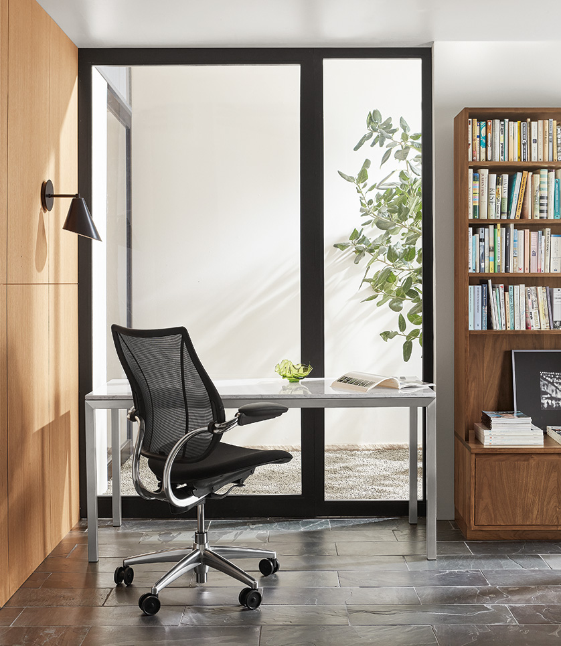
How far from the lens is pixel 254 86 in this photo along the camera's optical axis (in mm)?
3812

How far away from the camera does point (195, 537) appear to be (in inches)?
115

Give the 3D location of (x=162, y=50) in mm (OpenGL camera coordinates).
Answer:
(-682, 1572, -3805)

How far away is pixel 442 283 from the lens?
3764 millimetres

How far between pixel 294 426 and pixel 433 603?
4.49 ft

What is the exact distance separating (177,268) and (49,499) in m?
1.43

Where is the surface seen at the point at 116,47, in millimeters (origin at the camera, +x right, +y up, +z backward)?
(-949, 1592, -3809)

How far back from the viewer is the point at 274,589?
2.91m

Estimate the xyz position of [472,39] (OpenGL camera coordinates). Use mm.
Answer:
(1072, 1577, -3674)

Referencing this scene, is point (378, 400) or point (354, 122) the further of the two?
point (354, 122)

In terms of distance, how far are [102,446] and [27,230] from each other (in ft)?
4.74

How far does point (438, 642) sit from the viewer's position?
2451 mm

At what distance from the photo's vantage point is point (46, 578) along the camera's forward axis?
305cm

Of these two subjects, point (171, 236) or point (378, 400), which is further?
point (171, 236)

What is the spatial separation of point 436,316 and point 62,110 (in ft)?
7.72

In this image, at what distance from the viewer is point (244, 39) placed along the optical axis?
3680 millimetres

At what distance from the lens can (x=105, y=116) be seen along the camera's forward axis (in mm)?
3832

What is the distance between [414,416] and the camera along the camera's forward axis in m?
3.76

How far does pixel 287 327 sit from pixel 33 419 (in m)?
1.48

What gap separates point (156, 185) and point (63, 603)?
224cm

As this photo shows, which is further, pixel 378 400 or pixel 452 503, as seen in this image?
pixel 452 503
